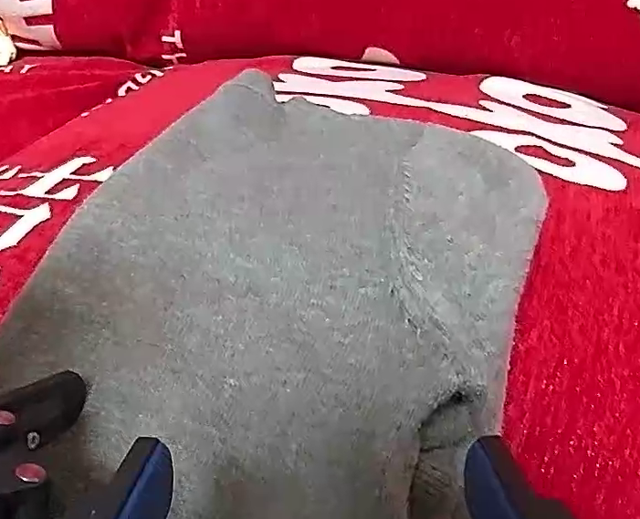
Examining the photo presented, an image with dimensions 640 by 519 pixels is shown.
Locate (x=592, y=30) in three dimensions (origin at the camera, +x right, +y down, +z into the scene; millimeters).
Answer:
(250, -216, 445)

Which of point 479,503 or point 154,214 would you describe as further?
point 154,214

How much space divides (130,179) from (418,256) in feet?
0.472

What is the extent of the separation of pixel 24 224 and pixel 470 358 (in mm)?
299

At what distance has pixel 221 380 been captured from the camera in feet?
0.580

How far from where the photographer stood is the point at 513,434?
0.205 m

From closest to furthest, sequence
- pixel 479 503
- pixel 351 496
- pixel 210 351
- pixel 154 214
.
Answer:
pixel 479 503 → pixel 351 496 → pixel 210 351 → pixel 154 214

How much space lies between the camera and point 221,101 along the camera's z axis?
1.088ft

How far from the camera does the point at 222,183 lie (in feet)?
0.858

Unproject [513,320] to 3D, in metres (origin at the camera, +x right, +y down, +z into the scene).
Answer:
(0.067, 0.021, 0.187)

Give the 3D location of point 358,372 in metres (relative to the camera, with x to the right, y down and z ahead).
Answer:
(0.012, 0.035, 0.173)

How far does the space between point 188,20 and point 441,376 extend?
58.0 centimetres

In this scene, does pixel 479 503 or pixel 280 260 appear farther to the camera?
pixel 280 260

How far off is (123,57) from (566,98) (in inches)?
21.11

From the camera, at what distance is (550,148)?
0.385 m

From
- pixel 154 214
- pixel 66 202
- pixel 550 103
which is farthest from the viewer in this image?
pixel 550 103

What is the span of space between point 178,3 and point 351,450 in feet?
1.953

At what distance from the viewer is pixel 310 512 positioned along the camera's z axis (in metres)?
0.144

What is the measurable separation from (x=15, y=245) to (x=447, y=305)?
269mm

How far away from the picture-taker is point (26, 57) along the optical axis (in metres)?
0.718

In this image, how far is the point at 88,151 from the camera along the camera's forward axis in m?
0.407

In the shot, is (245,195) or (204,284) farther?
(245,195)

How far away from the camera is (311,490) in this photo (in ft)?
0.485
